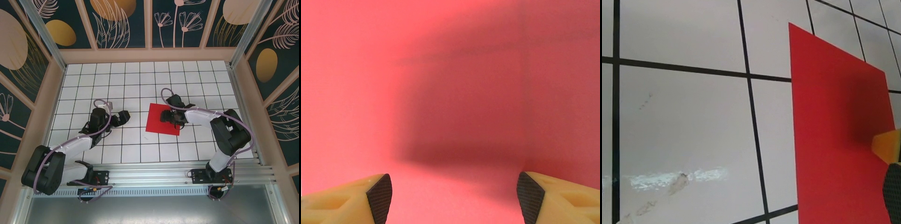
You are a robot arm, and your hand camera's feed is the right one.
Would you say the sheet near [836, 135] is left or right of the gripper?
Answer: Right
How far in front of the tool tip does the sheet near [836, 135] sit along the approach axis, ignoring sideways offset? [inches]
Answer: Roughly 6.0 in
